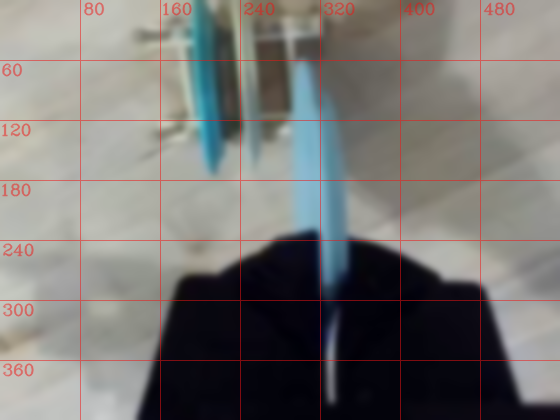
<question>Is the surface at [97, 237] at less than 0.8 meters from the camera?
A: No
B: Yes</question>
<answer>B: Yes</answer>
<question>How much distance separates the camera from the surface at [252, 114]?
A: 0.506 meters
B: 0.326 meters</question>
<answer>B: 0.326 meters</answer>
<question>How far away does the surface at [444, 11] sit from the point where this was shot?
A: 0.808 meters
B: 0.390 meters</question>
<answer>B: 0.390 meters</answer>
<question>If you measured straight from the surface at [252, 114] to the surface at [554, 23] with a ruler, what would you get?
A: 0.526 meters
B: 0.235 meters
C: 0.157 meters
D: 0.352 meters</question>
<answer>B: 0.235 meters</answer>
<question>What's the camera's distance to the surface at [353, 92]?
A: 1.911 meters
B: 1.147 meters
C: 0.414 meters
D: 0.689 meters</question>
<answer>C: 0.414 meters</answer>
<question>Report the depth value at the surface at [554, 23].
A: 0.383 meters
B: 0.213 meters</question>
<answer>A: 0.383 meters</answer>
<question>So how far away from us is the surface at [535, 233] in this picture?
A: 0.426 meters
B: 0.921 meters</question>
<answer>A: 0.426 meters</answer>
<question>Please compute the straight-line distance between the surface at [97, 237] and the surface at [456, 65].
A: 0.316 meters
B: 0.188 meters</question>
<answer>A: 0.316 meters</answer>
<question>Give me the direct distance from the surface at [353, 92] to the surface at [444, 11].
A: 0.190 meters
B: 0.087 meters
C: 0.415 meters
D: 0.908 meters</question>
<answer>B: 0.087 meters</answer>
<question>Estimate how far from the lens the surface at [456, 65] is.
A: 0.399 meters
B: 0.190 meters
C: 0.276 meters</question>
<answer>A: 0.399 meters</answer>
